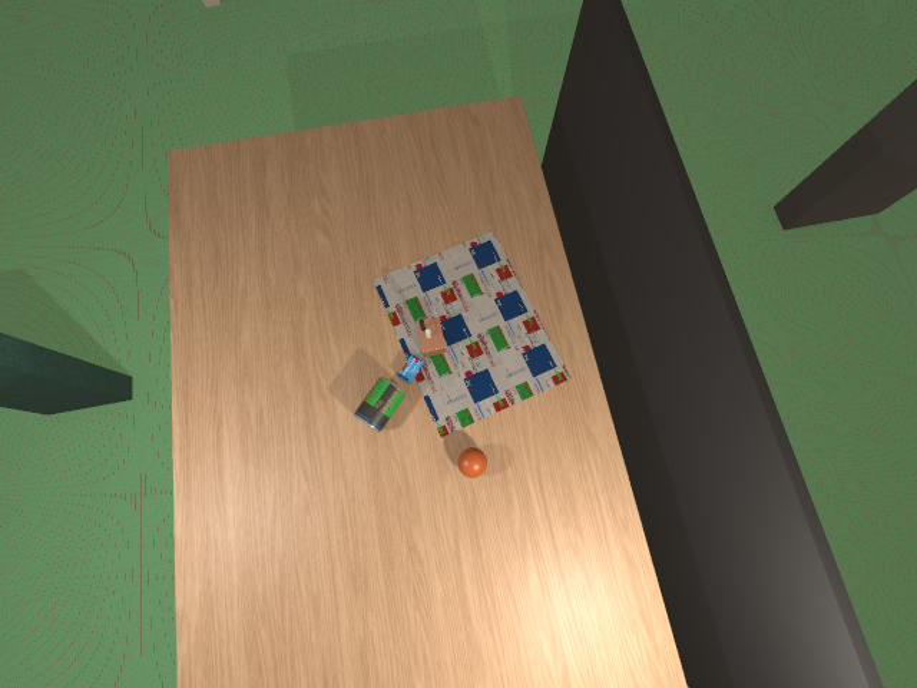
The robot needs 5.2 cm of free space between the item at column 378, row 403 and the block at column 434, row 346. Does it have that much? yes
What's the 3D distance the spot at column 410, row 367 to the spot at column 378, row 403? 12.4 cm
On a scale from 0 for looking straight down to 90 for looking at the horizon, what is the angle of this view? 17 deg
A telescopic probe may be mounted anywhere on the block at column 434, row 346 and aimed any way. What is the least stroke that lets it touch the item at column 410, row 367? 1.1 cm
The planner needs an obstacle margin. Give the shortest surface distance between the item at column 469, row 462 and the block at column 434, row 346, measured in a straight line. 23.9 cm
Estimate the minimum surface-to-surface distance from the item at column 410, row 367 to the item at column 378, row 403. 2.4 cm
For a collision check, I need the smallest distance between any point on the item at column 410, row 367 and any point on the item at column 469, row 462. 20.2 cm
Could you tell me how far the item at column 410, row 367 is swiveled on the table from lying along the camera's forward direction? 33 deg
